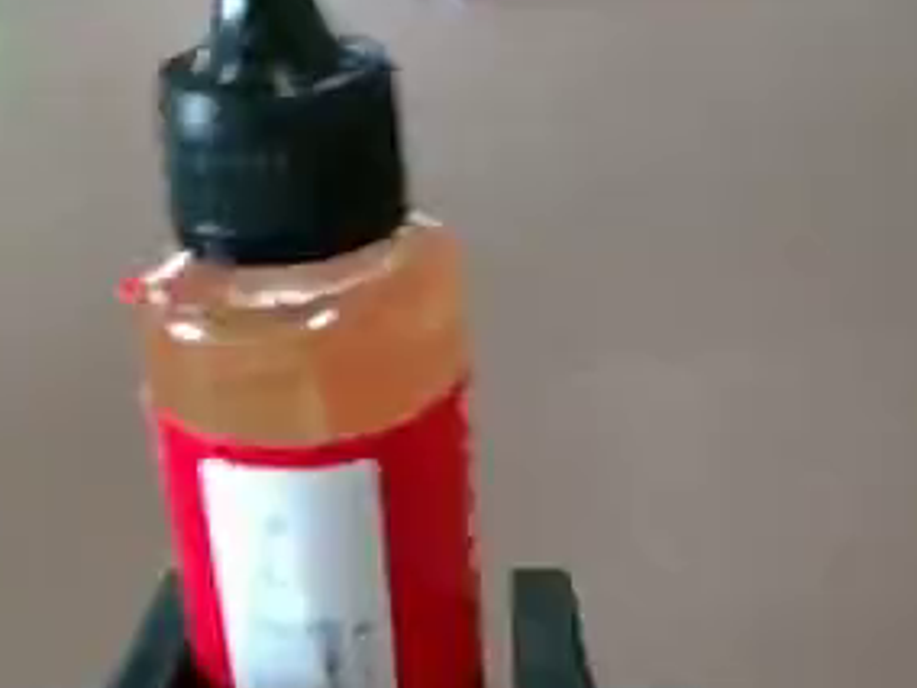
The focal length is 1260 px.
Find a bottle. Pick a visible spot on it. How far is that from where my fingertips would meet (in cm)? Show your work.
Where the fingertips would meet: at (378, 618), depth ≈ 15.6 cm
Bottle: at (301, 321), depth ≈ 10.8 cm
Forward = object depth - fingertip depth = 10.8 - 15.6 = -4.8 cm
Right of the fingertips ≈ -0.4 cm
Down from the fingertips ≈ -4.2 cm
Straight-line distance = √(forward² + right² + down²) = √((-4.8)² + (-0.4)² + (-4.2)²) = 6.4 cm
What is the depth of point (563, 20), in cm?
48.7
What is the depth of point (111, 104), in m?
0.459
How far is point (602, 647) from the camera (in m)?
0.183
